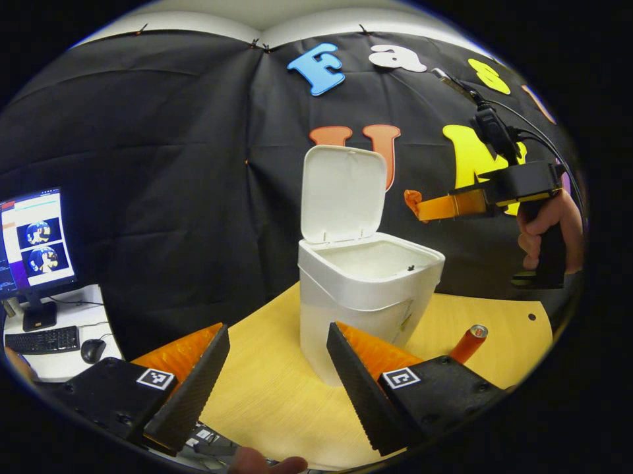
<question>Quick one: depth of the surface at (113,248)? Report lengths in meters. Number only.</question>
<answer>0.454</answer>
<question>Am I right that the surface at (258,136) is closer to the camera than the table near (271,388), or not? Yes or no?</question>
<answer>no</answer>
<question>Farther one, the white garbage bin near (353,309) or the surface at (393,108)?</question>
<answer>surface at (393,108)</answer>
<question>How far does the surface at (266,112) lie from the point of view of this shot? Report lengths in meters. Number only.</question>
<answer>0.674</answer>
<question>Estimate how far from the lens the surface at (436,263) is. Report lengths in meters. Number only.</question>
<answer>0.288</answer>
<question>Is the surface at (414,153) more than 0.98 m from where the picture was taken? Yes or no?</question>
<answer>no</answer>
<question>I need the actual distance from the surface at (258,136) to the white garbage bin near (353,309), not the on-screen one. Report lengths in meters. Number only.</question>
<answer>0.761</answer>
